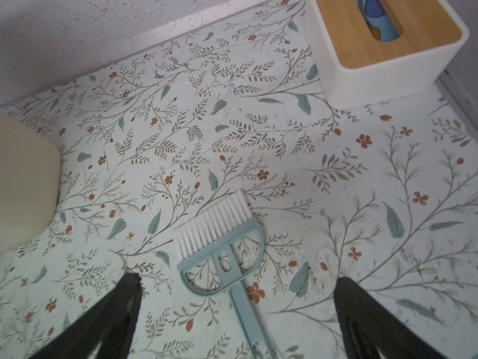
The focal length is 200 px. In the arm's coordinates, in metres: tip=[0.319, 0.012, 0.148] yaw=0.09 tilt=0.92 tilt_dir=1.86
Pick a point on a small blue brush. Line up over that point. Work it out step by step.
Small blue brush: pixel (221, 245)
Spot straight below the gripper: (271, 280)
Error right in the picture ≈ -0.055 m
Error up in the picture ≈ 0.034 m
Picture right, in the arm's axes = (cos(yaw), sin(yaw)) = (cos(0.09), sin(0.09)) = (0.996, 0.090)
Picture up, in the arm's axes = (-sin(yaw), cos(yaw)) = (-0.090, 0.996)
Move = error right · picture right + error up · picture up = -0.055 · (0.996, 0.090) + 0.034 · (-0.090, 0.996) = (-0.058, 0.029) m
New position = tip + move = (0.319, 0.012) + (-0.058, 0.029) = (0.261, 0.041) m
Length of the move = √((-0.058)² + 0.029²) = 0.065 m
Already lined up (within 0.02 m)? 0.065 ≥ 0.02, so no
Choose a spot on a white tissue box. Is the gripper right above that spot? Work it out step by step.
White tissue box: pixel (389, 56)
Spot straight below the gripper: (271, 280)
Error right in the picture ≈ 0.144 m
Error up in the picture ≈ 0.196 m
Picture right, in the arm's axes = (cos(yaw), sin(yaw)) = (cos(0.09), sin(0.09)) = (0.996, 0.090)
Picture up, in the arm's axes = (-sin(yaw), cos(yaw)) = (-0.090, 0.996)
Move = error right · picture right + error up · picture up = 0.144 · (0.996, 0.090) + 0.196 · (-0.090, 0.996) = (0.126, 0.208) m
New position = tip + move = (0.319, 0.012) + (0.126, 0.208) = (0.445, 0.220) m
Length of the move = √(0.126² + 0.208²) = 0.243 m
Lined up (within 0.02 m)? 0.243 ≥ 0.02, so no
